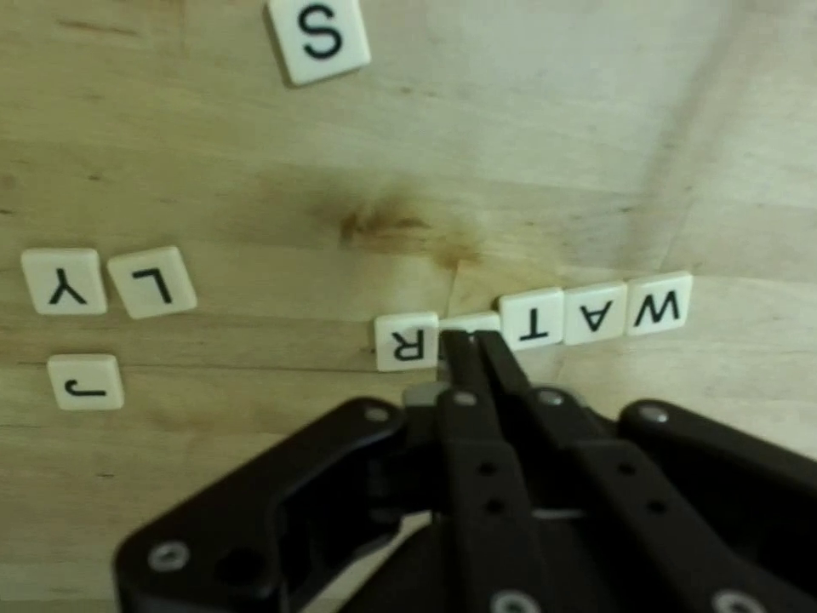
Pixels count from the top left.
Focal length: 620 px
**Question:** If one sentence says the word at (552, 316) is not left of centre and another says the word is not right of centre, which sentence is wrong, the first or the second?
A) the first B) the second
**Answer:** B)

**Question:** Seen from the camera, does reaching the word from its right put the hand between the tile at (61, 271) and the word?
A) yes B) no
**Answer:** B)

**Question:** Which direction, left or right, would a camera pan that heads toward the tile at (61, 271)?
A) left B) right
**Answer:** A)

